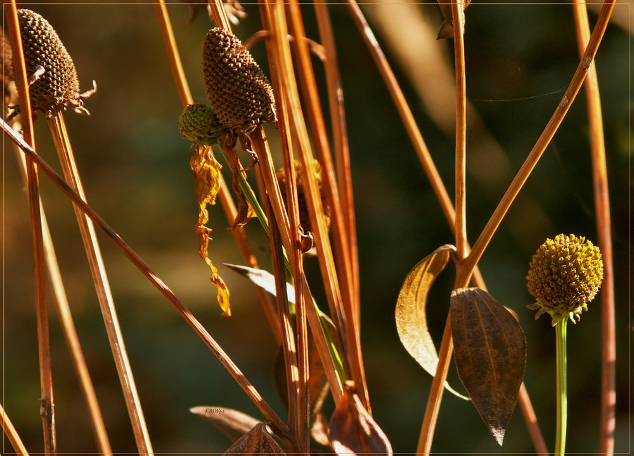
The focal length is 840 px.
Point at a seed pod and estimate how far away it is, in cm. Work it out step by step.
Location: (53, 66)
Endpoints: (25, 9), (77, 112)
Apparent size = √((77 - 25)² + (112 - 9)²) = 115 px
Real size ≈ 2.5 cm
Depth = focal length × real size / apparent size = 840 × 2.5 / 115 = 18.3 cm
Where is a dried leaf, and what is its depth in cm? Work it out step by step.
Location: (206, 197)
Endpoints: (200, 144), (222, 315)
Apparent size = √((222 - 200)² + (315 - 144)²) = 172 px
Real size ≈ 3.7 cm
Depth = focal length × real size / apparent size = 840 × 3.7 / 172 = 18.1 cm
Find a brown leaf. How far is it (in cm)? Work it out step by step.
Location: (487, 355)
Endpoints: (473, 288), (501, 444)
Apparent size = √((501 - 473)² + (444 - 288)²) = 158 px
Real size ≈ 3.3 cm
Depth = focal length × real size / apparent size = 840 × 3.3 / 158 = 17.5 cm
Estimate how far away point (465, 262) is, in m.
0.18
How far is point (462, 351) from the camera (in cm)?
17.4
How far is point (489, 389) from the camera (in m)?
0.17
